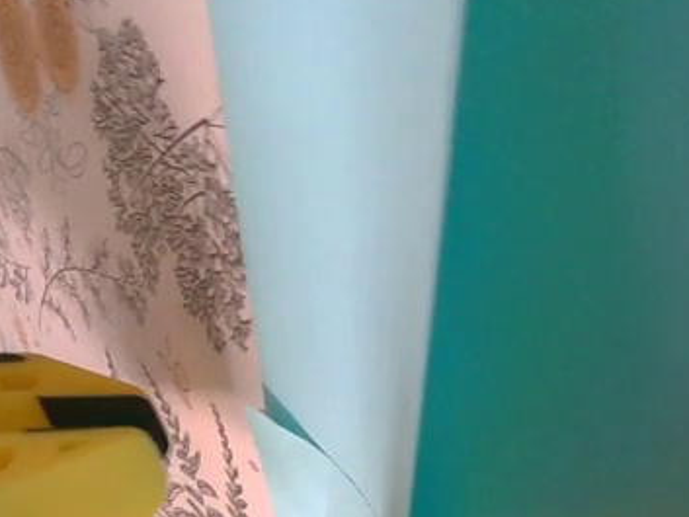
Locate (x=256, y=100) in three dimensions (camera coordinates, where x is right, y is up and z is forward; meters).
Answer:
(-0.014, 0.024, 0.122)

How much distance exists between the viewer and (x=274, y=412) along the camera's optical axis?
14.3cm

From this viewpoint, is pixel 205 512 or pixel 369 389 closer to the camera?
pixel 369 389

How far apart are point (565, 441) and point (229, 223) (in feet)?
0.262

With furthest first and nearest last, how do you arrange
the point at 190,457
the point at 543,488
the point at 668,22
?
1. the point at 190,457
2. the point at 543,488
3. the point at 668,22

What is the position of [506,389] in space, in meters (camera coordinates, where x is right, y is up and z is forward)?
(0.019, -0.015, 0.086)

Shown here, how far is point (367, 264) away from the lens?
10.7 centimetres

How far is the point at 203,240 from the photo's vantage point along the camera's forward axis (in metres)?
0.152

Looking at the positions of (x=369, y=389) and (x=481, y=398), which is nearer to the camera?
(x=481, y=398)

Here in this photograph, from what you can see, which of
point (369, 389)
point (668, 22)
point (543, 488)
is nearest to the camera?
point (668, 22)

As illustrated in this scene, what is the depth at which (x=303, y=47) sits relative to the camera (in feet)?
0.359

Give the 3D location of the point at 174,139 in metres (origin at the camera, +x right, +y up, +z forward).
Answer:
(-0.033, 0.023, 0.152)

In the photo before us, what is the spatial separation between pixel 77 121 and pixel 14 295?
5.75 inches

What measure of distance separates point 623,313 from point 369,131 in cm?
4.2

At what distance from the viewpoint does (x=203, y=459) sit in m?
0.181

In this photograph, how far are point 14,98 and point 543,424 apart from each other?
21.4 centimetres

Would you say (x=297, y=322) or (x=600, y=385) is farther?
(x=297, y=322)

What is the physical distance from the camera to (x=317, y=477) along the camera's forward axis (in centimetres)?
13.6

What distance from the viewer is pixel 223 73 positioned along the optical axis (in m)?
0.129

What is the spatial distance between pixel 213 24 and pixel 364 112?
4.1 cm

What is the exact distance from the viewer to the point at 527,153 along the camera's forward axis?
0.253 feet

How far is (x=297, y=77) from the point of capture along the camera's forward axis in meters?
0.112
